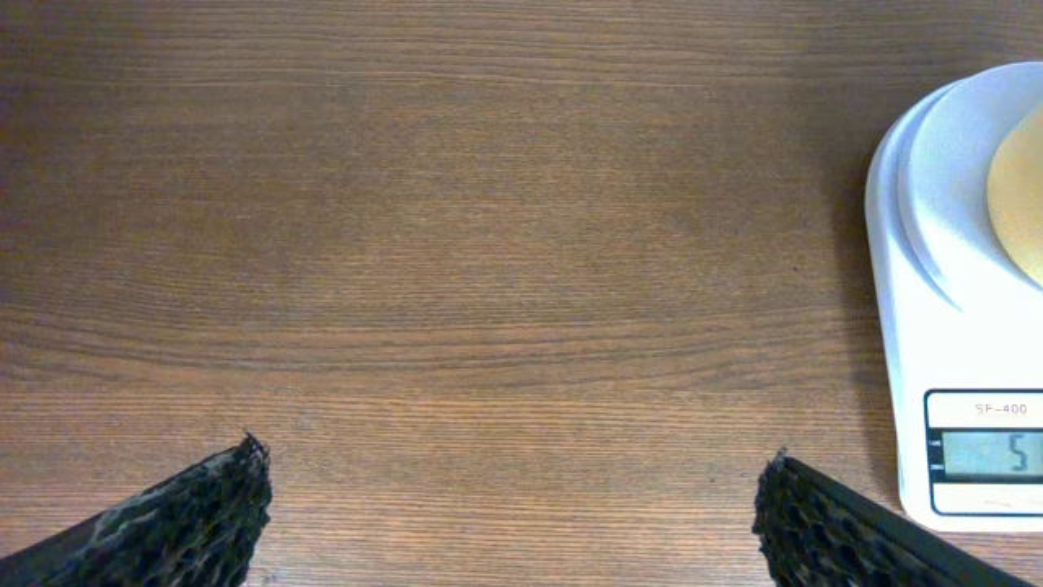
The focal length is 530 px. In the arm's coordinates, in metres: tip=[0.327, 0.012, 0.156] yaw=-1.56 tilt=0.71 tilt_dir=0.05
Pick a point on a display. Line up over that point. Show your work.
Display: pixel (983, 454)
Where the gripper would land: (531, 449)
Gap right in the image ≈ 0.203 m
Gap up in the image ≈ 0.000 m
Image right, in the arm's axes = (cos(yaw), sin(yaw)) = (cos(-1.56), sin(-1.56)) = (0.011, -1.000)
Image up, in the arm's axes = (-sin(yaw), cos(yaw)) = (1.000, 0.011)
Move = gap right × image right + gap up × image up = 0.203 × (0.011, -1.000) + 0.000 × (1.000, 0.011) = (0.002, -0.203) m
Target = tip + move = (0.327, 0.012) + (0.002, -0.203) = (0.329, -0.191) m
Distance to move = √(0.002² + (-0.203)²) = 0.203 m
Lined up to begin with (within 0.02 m)? 0.203 ≥ 0.02, so no
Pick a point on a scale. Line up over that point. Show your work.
Scale: pixel (957, 295)
Where the gripper would land: (531, 449)
Gap right in the image ≈ 0.195 m
Gap up in the image ≈ 0.070 m
Image right, in the arm's axes = (cos(yaw), sin(yaw)) = (cos(-1.56), sin(-1.56)) = (0.011, -1.000)
Image up, in the arm's axes = (-sin(yaw), cos(yaw)) = (1.000, 0.011)
Move = gap right × image right + gap up × image up = 0.195 × (0.011, -1.000) + 0.070 × (1.000, 0.011) = (0.072, -0.194) m
Target = tip + move = (0.327, 0.012) + (0.072, -0.194) = (0.399, -0.182) m
Distance to move = √(0.072² + (-0.194)²) = 0.207 m
Lined up to begin with (within 0.02 m)? 0.207 ≥ 0.02, so no
